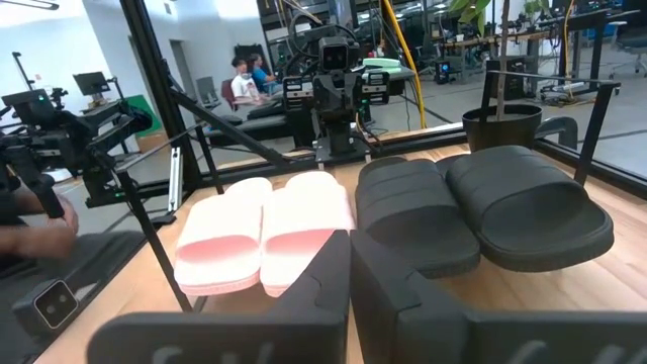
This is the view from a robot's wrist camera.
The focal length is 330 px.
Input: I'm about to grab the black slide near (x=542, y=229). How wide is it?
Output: Around 9.3 cm across.
